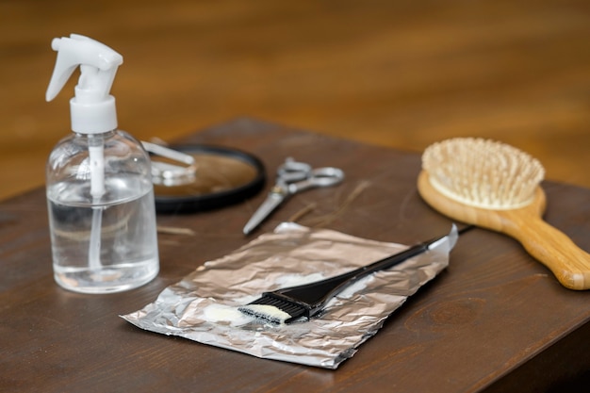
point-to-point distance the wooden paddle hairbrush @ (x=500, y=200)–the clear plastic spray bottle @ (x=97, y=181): 11.4 inches.
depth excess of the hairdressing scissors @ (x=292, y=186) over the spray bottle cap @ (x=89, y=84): 7.8 inches.
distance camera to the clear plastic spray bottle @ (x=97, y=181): 34.1 inches.
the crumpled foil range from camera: 34.8 inches.
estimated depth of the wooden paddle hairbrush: 37.9 inches.
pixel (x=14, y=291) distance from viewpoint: 34.5 inches.
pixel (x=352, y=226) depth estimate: 38.1 inches.
